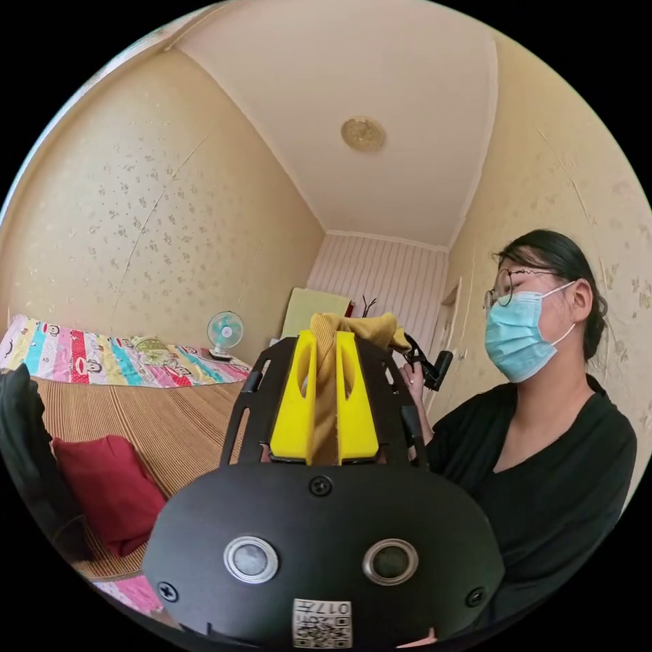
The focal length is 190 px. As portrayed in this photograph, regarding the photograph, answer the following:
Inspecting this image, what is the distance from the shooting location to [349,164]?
5.888 ft

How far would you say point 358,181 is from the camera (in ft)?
6.674

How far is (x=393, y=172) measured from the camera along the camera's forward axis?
1.708m

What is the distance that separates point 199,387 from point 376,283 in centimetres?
271.5

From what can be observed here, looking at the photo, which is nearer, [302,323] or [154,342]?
[154,342]

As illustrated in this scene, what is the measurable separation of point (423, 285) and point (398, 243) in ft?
2.843

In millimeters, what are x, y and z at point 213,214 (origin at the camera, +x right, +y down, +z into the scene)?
(-1079, -1075, 1530)

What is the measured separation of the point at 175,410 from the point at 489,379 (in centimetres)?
154.8

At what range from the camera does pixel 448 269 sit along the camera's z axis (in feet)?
8.640

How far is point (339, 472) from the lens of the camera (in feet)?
0.155

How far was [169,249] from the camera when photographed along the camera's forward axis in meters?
1.263

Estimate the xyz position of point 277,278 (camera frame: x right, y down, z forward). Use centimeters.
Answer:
(-68.7, -67.0, 265.5)

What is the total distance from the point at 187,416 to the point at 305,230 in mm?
2977

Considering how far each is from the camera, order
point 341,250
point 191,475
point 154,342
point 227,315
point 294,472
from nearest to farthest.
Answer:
point 294,472
point 191,475
point 154,342
point 227,315
point 341,250

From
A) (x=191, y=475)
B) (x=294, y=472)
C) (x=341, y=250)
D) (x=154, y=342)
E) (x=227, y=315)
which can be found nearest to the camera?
(x=294, y=472)

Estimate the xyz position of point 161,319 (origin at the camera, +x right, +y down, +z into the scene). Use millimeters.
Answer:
(-1429, -74, 1340)

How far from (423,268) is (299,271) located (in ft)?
6.527

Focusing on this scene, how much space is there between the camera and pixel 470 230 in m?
1.649

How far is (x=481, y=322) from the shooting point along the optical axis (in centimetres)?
106.0

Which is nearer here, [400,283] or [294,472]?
[294,472]

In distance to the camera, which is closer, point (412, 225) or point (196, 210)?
point (196, 210)

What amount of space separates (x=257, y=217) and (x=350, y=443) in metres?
2.495

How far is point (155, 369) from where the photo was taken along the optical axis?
0.965 meters
